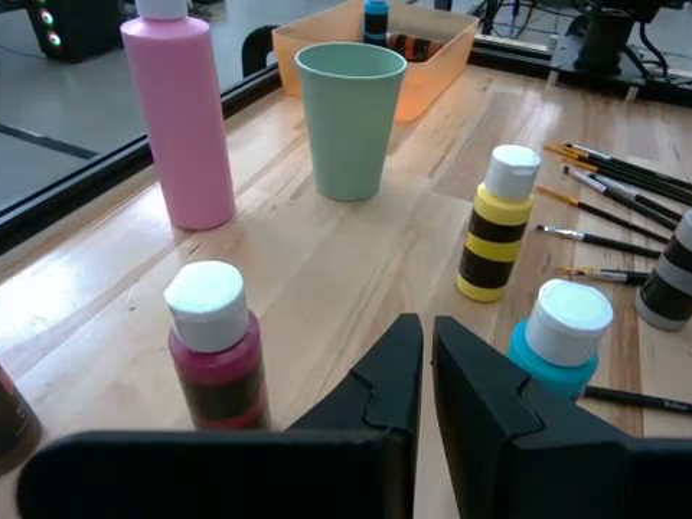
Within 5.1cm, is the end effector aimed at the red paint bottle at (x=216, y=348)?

No

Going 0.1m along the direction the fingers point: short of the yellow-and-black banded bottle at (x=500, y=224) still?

Yes

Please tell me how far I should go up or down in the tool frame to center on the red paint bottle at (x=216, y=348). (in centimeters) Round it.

Down: 4cm

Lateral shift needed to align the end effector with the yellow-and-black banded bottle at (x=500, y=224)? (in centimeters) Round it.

Right: 6cm

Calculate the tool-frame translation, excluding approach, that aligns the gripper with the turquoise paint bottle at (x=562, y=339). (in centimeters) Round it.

Right: 6cm, then down: 3cm

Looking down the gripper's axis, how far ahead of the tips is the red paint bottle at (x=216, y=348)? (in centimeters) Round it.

6cm

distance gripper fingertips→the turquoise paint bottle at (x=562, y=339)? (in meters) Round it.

0.09m

